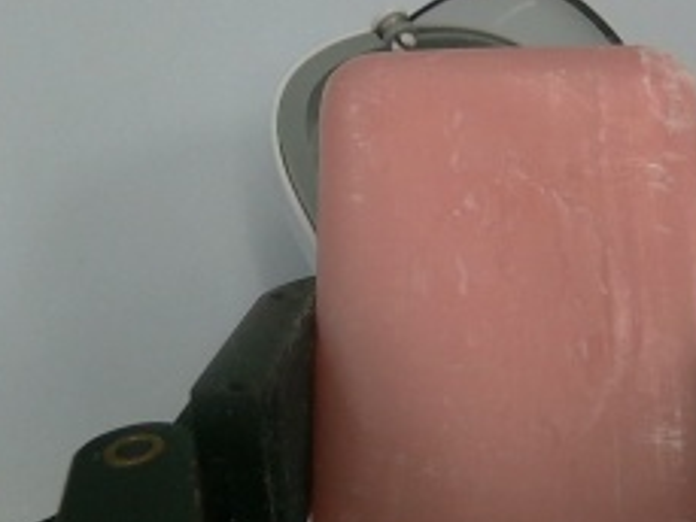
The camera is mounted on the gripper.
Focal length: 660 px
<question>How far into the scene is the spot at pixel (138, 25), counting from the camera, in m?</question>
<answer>About 0.232 m.</answer>
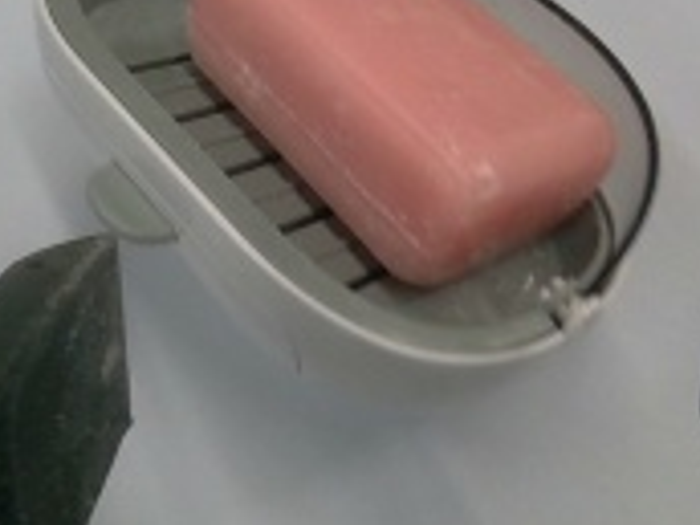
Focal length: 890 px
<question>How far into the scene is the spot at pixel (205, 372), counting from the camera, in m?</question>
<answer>About 0.196 m.</answer>
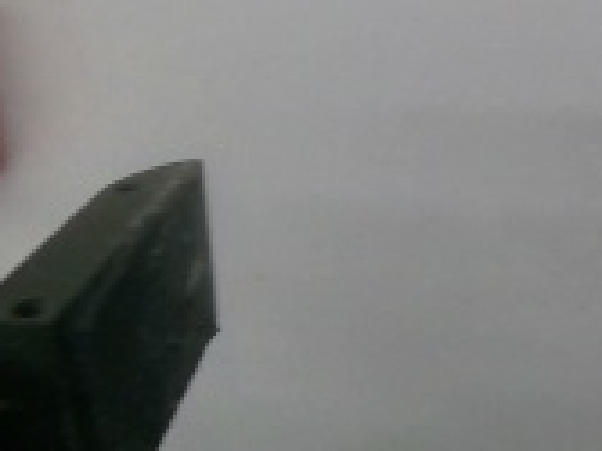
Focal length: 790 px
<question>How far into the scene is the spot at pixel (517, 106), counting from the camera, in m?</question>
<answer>About 0.145 m.</answer>
